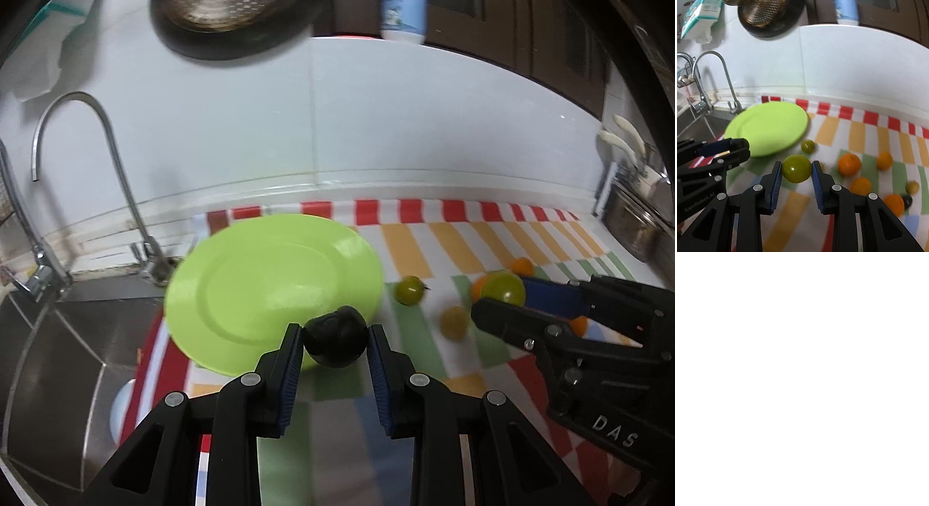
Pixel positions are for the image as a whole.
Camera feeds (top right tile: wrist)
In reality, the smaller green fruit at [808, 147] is 0.03 m wide.
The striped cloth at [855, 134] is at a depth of 0.27 m.
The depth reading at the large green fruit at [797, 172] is 0.10 m.
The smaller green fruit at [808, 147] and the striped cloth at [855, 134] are 0.12 m apart.
